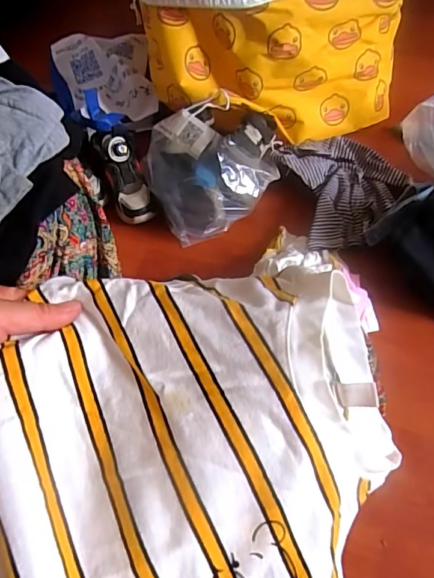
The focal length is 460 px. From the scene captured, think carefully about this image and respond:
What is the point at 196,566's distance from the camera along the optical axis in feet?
0.782

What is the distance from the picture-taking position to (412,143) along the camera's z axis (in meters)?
0.949

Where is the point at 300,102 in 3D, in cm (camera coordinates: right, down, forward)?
(17.1, -38.0, 93.9)

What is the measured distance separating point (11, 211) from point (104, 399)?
14.6cm

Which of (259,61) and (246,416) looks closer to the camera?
(246,416)

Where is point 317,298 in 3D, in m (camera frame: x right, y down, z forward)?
(0.060, 0.006, 0.273)

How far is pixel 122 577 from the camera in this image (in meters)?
0.235

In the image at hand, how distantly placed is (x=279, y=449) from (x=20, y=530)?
0.134 metres

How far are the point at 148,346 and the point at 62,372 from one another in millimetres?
52

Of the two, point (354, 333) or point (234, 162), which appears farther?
point (234, 162)

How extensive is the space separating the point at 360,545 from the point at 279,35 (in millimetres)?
826

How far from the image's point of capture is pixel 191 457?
0.244 m

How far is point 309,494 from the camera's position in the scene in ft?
0.819

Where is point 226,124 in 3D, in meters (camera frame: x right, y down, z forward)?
(0.021, -0.344, 0.963)

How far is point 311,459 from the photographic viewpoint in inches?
9.87

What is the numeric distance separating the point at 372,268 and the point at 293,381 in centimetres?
56.1

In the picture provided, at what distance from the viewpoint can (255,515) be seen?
244 mm

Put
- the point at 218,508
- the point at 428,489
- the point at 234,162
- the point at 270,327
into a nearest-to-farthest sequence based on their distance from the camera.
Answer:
the point at 218,508, the point at 270,327, the point at 428,489, the point at 234,162

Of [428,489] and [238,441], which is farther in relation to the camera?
[428,489]

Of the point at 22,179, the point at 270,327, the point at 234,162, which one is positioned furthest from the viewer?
the point at 234,162

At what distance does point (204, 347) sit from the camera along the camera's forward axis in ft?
0.885

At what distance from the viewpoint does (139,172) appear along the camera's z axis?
0.907 m

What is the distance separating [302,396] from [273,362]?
24 millimetres
